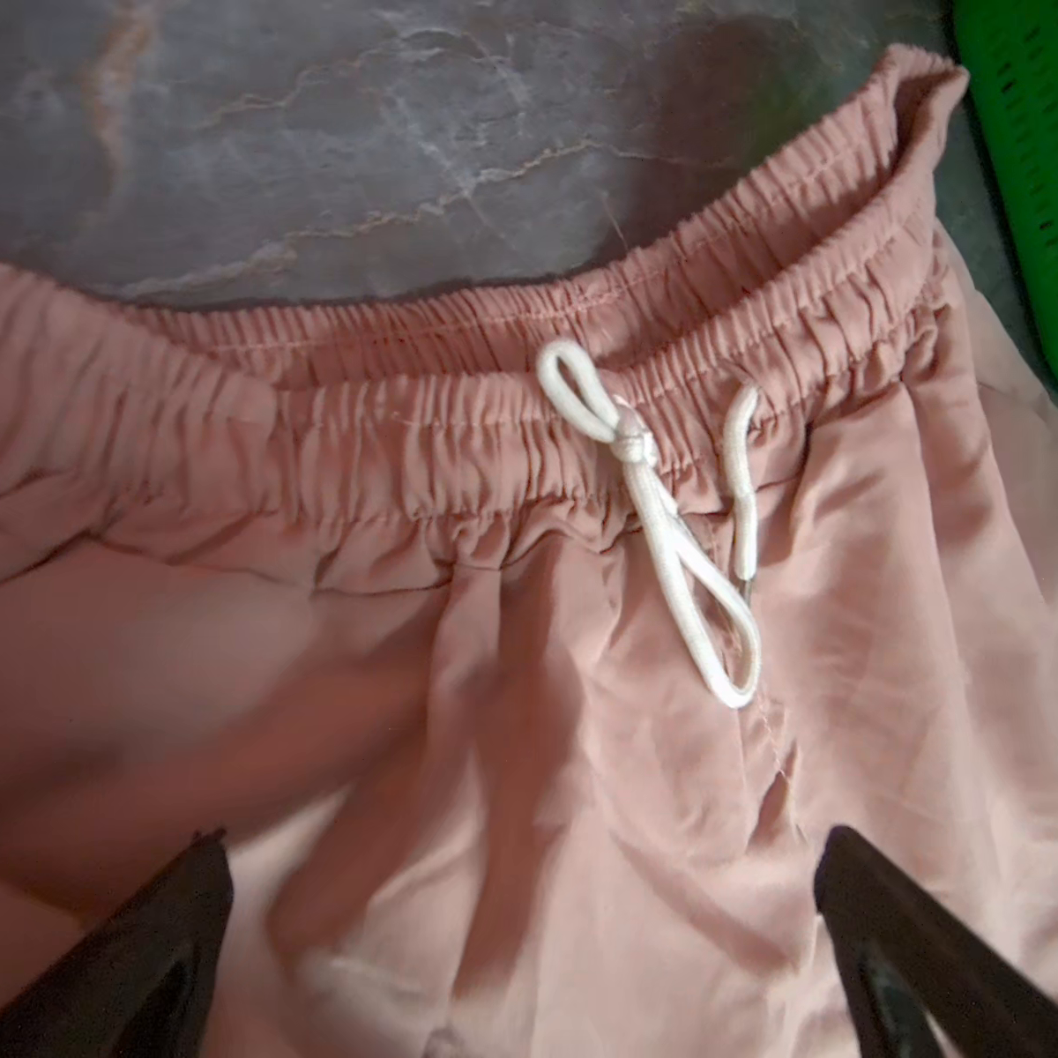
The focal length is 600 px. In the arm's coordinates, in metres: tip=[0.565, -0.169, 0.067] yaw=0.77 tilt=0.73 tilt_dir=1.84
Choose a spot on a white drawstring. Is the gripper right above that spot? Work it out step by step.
White drawstring: at (675, 549)
Where the gripper would land: (463, 817)
Offset right in the image ≈ 0.046 m
Offset up in the image ≈ 0.052 m
Image right, in the arm's axes = (cos(yaw), sin(yaw)) = (cos(0.77), sin(0.77)) = (0.718, 0.696)
Image up, in the arm's axes = (-sin(yaw), cos(yaw)) = (-0.696, 0.718)
Move = offset right × image right + offset up × image up = 0.046 × (0.718, 0.696) + 0.052 × (-0.696, 0.718) = (-0.003, 0.069) m
Goal = tip + move = (0.565, -0.169) + (-0.003, 0.069) = (0.562, -0.100) m
Length of the move = √((-0.003)² + 0.069²) = 0.069 m
Lined up (within 0.02 m)? 0.069 ≥ 0.02, so no
